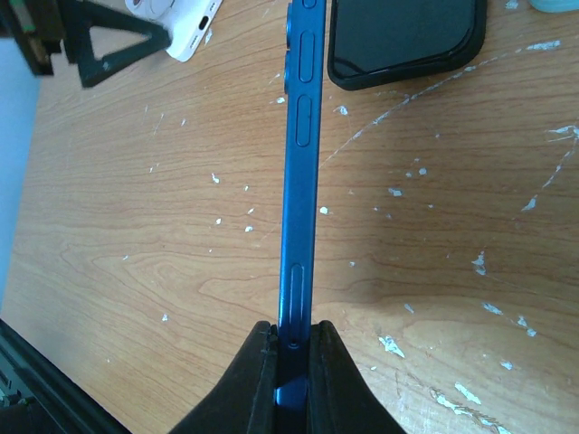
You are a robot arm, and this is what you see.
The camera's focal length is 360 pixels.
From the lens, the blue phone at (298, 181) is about 8 cm away.
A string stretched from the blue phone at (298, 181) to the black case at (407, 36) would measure 12 cm.
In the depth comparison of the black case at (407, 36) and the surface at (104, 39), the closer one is the black case at (407, 36).
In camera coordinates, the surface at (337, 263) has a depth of 18 cm.
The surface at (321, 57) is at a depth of 8 cm.
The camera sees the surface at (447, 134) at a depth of 16 cm.
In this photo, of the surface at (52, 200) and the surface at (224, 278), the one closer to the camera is the surface at (224, 278).
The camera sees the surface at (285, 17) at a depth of 23 cm.
